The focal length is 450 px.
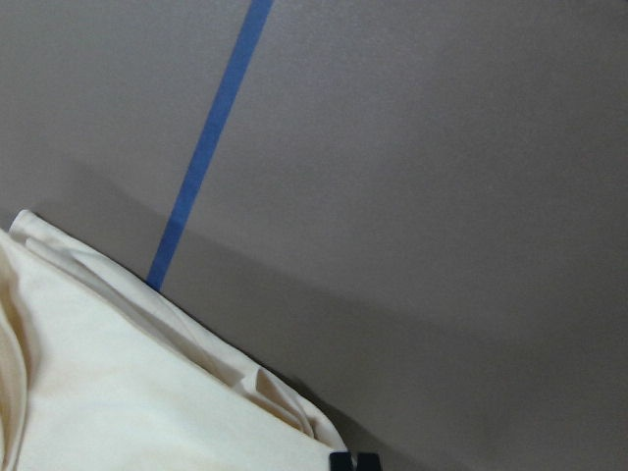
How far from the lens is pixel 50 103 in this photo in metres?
0.26

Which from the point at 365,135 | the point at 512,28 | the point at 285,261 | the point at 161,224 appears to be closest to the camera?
the point at 512,28

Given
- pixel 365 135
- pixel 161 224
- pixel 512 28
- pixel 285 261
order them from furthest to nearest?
1. pixel 161 224
2. pixel 285 261
3. pixel 365 135
4. pixel 512 28

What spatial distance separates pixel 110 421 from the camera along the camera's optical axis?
0.795ft

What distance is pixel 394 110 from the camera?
0.590ft

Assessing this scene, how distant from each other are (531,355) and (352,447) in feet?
0.29

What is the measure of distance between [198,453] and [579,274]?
0.18 m

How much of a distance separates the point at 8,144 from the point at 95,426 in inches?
6.86

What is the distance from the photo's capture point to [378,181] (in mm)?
186

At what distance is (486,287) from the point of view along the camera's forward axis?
0.17 metres

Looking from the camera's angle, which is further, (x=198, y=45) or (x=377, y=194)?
(x=198, y=45)

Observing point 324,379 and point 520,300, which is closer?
point 520,300

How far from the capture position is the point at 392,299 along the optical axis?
18.8 centimetres

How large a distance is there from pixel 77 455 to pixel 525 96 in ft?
0.96

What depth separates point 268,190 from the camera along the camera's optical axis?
0.675 feet

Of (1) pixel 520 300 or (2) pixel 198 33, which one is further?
(2) pixel 198 33

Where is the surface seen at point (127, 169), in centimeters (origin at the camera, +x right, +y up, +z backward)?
(-9.8, 3.4, -23.7)

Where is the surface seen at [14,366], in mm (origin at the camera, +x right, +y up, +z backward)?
(-181, -80, -272)

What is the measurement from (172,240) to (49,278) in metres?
0.08

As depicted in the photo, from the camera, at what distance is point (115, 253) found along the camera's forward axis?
9.69 inches

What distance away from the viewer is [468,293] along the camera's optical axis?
176 millimetres

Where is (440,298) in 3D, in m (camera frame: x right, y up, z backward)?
(0.050, -0.026, -0.181)

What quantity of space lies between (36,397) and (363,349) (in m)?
0.21
